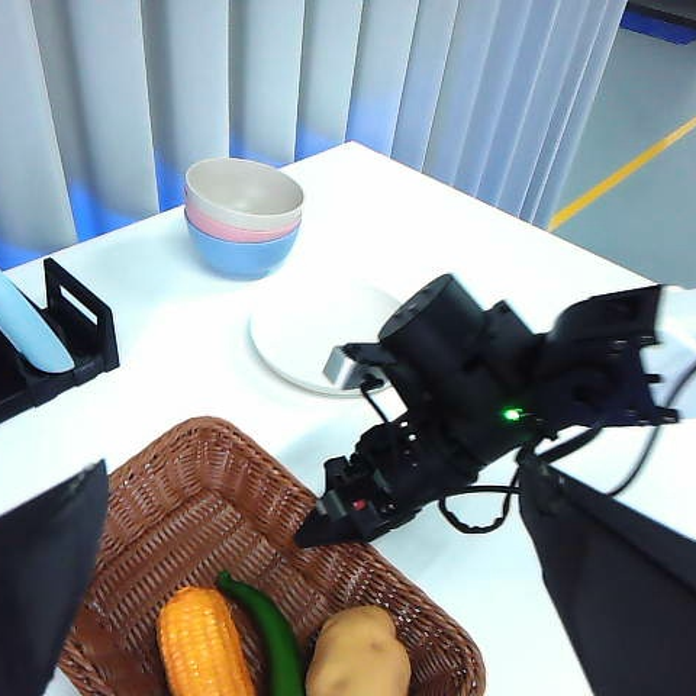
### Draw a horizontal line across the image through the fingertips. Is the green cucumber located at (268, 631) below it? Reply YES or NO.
YES

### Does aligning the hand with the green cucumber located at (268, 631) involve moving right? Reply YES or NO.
NO

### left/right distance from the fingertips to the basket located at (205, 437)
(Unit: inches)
left 3.7in

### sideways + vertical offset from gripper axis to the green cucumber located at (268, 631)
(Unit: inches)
left 1.3in; down 11.5in

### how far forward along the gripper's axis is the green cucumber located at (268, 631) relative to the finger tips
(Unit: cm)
around 26.6cm

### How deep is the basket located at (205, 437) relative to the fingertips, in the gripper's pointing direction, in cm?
around 38.0cm

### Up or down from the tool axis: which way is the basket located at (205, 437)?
down

